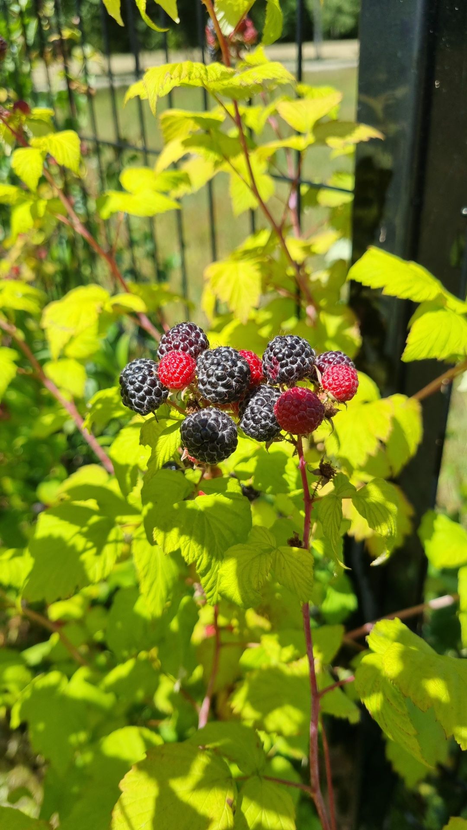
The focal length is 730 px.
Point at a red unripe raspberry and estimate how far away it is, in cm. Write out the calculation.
Pixel: (299, 411)
Endpoints: (278, 398), (319, 423)
Span in the image = √((319 − 278)² + (423 − 398)²) = 48 px
True span ≈ 1.2 cm
Distance from the camera = focal length × true span ÷ span in the image = 730 × 1.2 ÷ 48 = 18.2 cm
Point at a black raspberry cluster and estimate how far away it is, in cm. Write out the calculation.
Pixel: (238, 389)
Endpoints: (121, 387), (356, 389)
Span in the image = √((356 − 121)² + (389 − 387)²) = 235 px
True span ≈ 6.1 cm
Distance from the camera = focal length × true span ÷ span in the image = 730 × 6.1 ÷ 235 = 18.9 cm
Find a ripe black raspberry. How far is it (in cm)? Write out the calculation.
Pixel: (260, 413)
Endpoints: (258, 440), (262, 386)
Span in the image = √((262 − 258)² + (440 − 386)²) = 54 px
True span ≈ 1.4 cm
Distance from the camera = focal length × true span ÷ span in the image = 730 × 1.4 ÷ 54 = 18.9 cm
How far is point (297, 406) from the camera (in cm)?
17.9
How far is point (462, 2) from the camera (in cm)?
23.4
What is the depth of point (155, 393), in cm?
19.7
